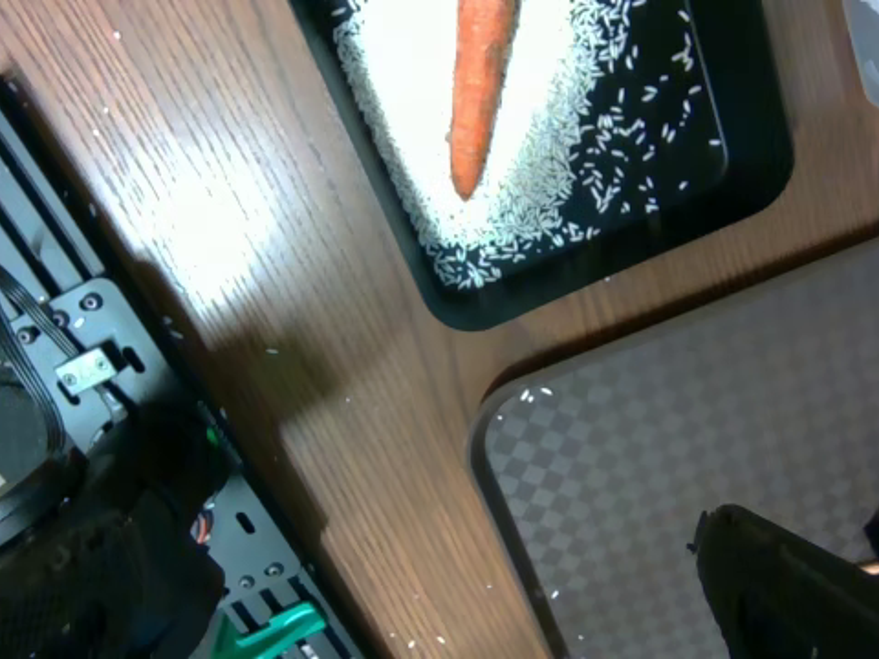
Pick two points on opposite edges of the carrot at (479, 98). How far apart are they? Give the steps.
True span ≈ 2.2 cm
Endpoints: (452, 96), (498, 100)
Span in pixels = √((498 - 452)² + (100 - 96)²) = 46 px
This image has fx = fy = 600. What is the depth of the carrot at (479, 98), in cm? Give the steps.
Depth = focal length × true span / span in pixels = 600 × 2.2 / 46 = 28.7 cm
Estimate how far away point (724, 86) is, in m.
0.293
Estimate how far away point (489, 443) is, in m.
0.358
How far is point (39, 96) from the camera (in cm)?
28.9
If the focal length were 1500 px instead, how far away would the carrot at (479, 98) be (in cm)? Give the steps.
Depth = focal length × true span / span in pixels = 1500 × 2.2 / 46 = 71.7 cm
